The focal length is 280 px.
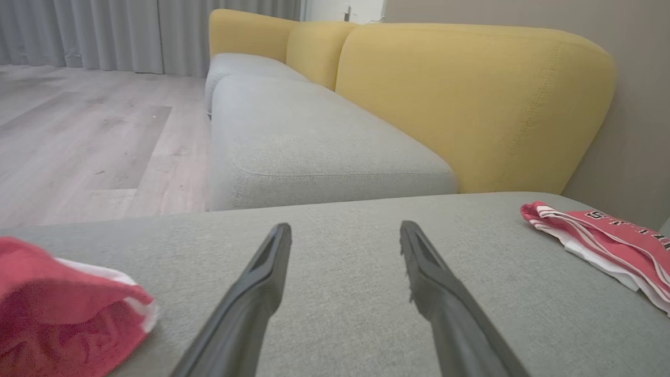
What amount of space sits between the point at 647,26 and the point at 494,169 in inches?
19.30

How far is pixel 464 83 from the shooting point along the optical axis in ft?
2.443

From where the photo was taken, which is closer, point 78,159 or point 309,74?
point 78,159

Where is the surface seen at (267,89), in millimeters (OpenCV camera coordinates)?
(-256, -374, 1091)

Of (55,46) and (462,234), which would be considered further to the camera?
(55,46)

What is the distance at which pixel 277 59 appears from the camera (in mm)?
2536

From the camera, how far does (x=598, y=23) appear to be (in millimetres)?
709

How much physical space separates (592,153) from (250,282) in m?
0.971

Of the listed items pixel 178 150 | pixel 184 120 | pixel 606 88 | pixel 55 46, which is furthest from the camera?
pixel 55 46

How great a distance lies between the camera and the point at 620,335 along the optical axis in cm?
21.7

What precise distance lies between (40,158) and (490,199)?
5.163 feet

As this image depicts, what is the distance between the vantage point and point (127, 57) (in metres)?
2.878

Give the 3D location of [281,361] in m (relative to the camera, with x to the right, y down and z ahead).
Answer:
(-0.033, 0.107, 0.167)

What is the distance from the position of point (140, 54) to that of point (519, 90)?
11.461 ft

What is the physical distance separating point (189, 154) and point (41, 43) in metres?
2.672

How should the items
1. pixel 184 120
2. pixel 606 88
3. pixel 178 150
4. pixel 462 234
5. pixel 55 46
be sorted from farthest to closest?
pixel 55 46 > pixel 184 120 > pixel 178 150 > pixel 606 88 > pixel 462 234

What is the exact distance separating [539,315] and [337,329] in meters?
0.178

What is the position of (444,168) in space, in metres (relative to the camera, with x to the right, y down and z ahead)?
(0.274, -0.050, 0.702)

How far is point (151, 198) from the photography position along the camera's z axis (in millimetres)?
974

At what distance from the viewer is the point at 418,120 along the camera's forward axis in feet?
2.979

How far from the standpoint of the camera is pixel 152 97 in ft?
7.029

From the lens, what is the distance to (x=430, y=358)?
0.586 ft

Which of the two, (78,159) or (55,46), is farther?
(55,46)
